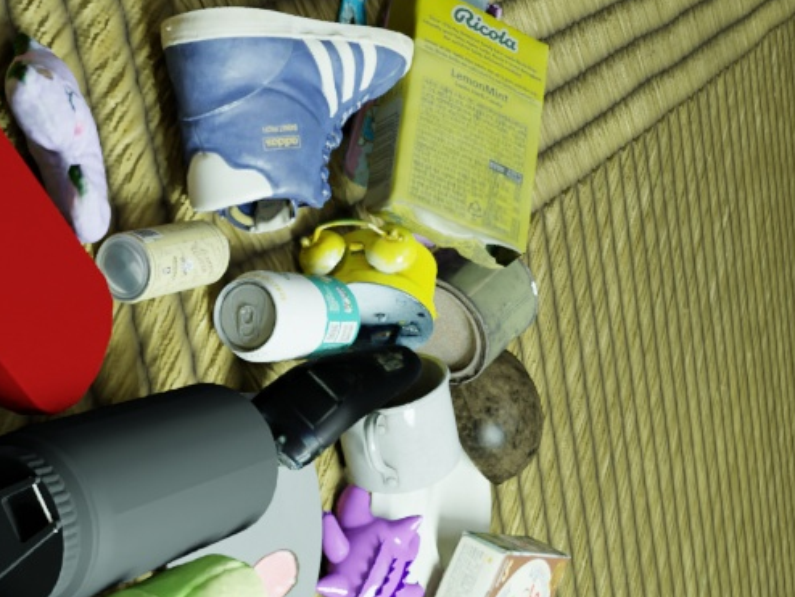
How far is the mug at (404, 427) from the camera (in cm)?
99.9
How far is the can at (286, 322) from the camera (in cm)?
91.6
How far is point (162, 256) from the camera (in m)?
0.798
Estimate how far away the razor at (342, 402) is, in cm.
93.0
